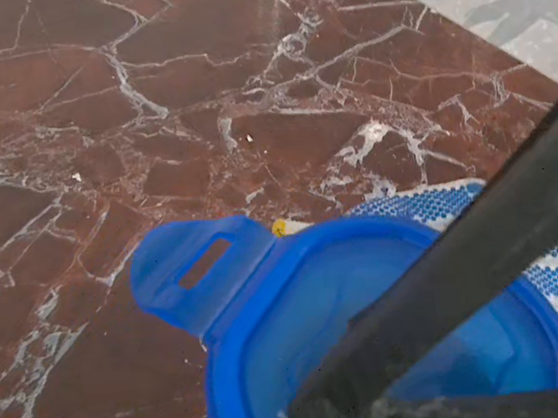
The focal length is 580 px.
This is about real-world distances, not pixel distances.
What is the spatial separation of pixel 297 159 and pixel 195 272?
0.812 feet

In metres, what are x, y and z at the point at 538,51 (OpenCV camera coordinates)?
(0.264, -0.150, 0.550)

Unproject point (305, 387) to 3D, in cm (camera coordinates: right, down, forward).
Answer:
(0.5, 2.9, 10.2)

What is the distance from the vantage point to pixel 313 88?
439 millimetres

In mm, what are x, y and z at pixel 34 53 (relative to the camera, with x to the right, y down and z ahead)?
(-160, -99, 445)

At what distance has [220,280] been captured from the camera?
5.49 inches

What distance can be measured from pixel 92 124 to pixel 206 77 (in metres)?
0.085

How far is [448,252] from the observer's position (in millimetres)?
81

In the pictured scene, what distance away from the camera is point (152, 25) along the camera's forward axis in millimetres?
478

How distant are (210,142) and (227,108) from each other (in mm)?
36

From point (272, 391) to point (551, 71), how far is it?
534mm

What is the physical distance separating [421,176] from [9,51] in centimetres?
29.1

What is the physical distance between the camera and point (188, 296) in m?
0.137

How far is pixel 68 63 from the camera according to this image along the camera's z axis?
0.440 meters

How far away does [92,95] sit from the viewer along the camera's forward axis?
0.419 m

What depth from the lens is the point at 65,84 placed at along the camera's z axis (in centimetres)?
42.4

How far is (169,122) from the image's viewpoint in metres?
0.405
